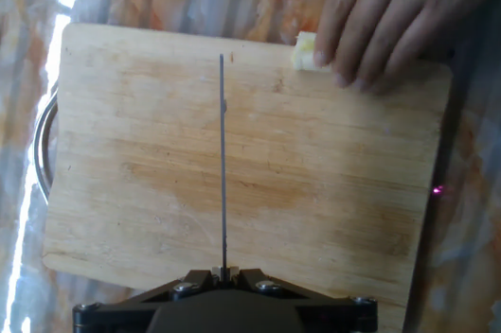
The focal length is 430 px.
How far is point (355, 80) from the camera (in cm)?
31.8
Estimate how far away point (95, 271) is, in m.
0.408
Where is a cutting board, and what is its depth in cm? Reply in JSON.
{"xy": [332, 147], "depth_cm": 35.4}
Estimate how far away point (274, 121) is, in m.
0.360
